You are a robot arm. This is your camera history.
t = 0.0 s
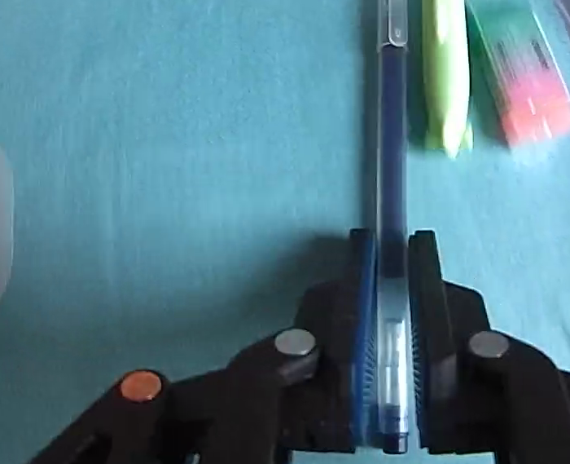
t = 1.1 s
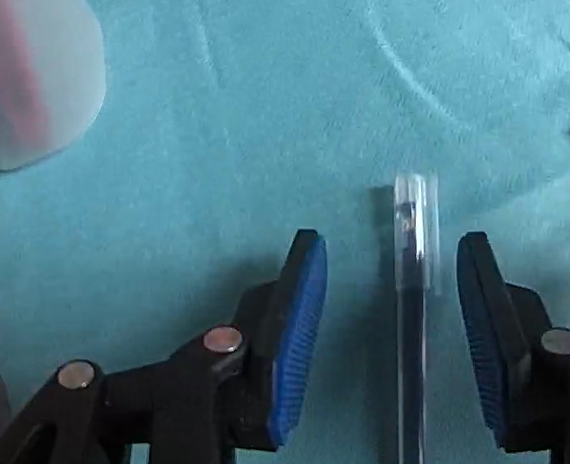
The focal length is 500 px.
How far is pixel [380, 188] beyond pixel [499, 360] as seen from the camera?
66 millimeters
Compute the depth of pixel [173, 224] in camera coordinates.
152 millimeters
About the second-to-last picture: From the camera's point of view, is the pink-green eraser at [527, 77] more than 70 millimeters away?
yes
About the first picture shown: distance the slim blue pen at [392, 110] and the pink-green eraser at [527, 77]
40 millimeters
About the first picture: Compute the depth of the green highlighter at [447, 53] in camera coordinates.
125 millimeters
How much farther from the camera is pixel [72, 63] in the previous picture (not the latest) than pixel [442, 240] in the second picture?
22 millimeters
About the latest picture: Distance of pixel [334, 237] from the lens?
143 millimeters
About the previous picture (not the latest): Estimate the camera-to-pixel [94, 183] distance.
148 millimeters
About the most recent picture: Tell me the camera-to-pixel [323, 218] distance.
145 millimeters
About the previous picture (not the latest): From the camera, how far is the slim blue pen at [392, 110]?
134 millimeters
